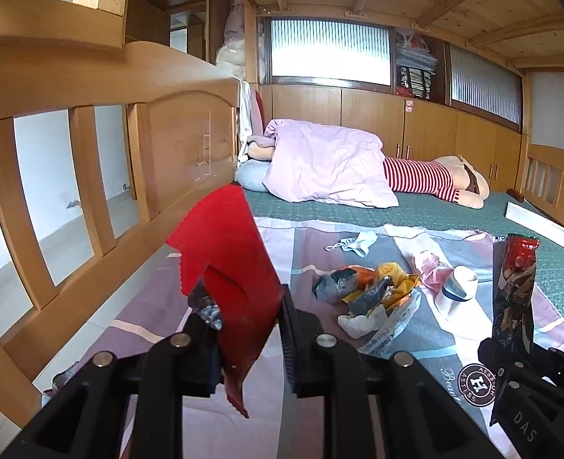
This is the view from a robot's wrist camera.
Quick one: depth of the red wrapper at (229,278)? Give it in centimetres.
roughly 9.1 cm
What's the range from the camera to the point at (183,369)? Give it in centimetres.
roughly 6.5 cm
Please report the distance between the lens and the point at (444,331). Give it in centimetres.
roughly 33.5 cm
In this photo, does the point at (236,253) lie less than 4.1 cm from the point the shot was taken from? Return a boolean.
false
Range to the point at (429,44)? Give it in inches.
roughly 47.9 in
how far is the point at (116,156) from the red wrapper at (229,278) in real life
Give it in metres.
roughly 2.291 m
